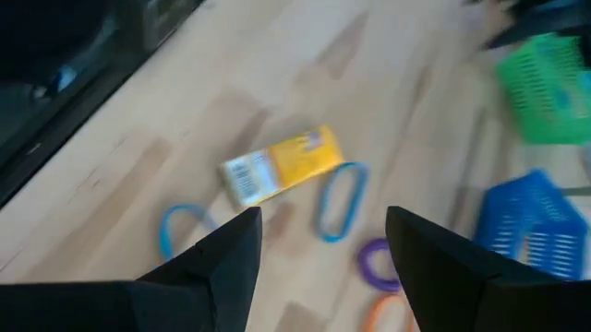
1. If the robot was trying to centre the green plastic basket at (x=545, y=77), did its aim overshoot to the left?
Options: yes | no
yes
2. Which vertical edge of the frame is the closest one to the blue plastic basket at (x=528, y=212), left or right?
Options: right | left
right
